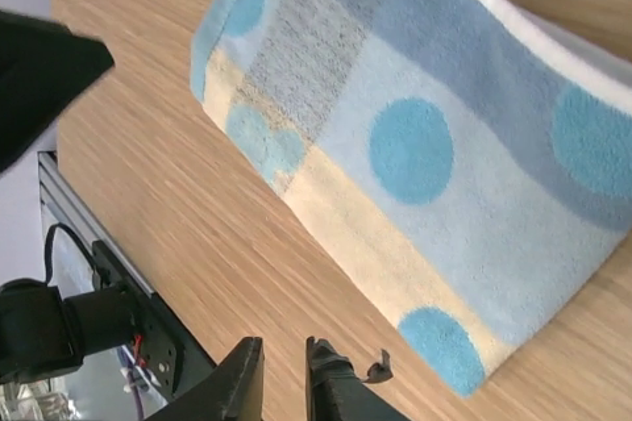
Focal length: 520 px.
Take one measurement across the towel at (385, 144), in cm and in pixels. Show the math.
Physical span ≈ 13.9 cm
Edges: (304, 226), (521, 9)
Apparent span = √((521 − 304)² + (226 − 9)²) = 307 px
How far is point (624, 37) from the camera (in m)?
0.166
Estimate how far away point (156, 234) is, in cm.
47.5
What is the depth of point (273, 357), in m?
0.370
